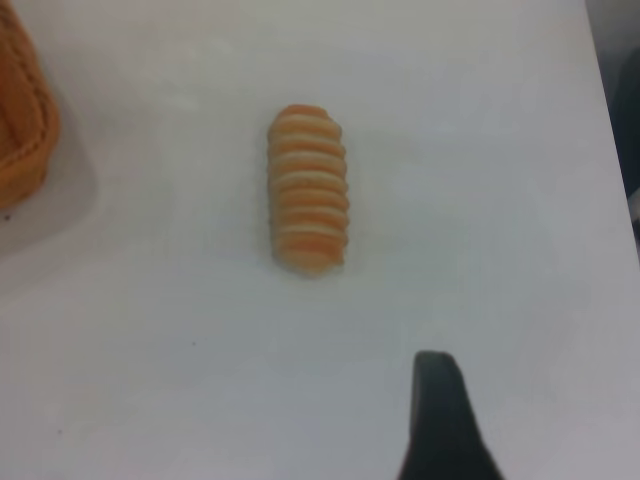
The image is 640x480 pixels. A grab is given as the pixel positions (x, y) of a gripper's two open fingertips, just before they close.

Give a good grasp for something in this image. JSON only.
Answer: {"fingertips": [[254, 191], [358, 194]]}

